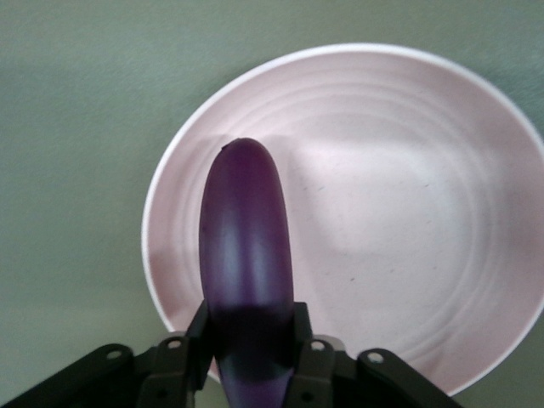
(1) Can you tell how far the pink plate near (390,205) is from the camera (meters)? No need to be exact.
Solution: The pink plate near (390,205) sits about 0.17 m away.
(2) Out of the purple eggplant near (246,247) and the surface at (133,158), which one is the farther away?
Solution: The surface at (133,158) is more distant.
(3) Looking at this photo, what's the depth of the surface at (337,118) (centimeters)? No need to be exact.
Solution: Roughly 16 cm from the viewpoint.
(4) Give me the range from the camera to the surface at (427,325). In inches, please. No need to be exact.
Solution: Estimated at 7 in.
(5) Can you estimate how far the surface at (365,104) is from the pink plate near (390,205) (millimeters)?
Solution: The distance is about 53 mm.
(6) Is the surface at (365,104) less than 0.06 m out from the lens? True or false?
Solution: false
